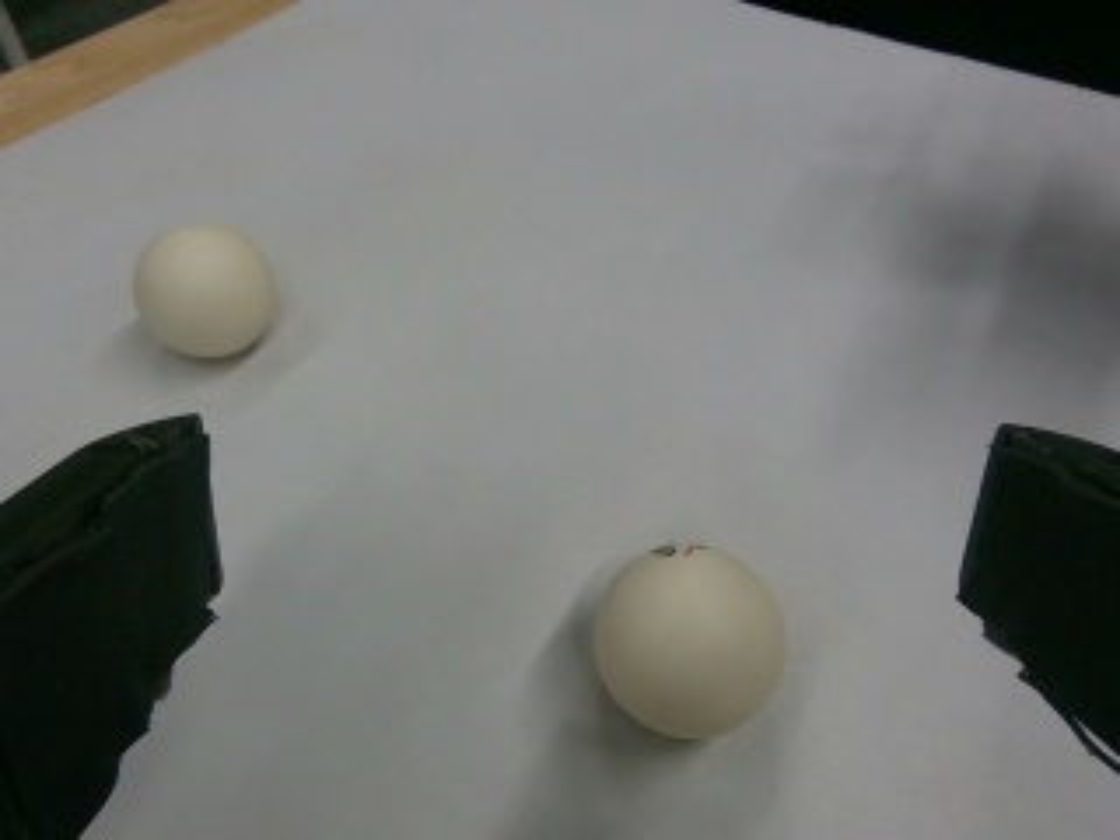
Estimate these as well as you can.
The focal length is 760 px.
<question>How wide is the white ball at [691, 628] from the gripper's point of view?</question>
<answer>3.7 cm</answer>
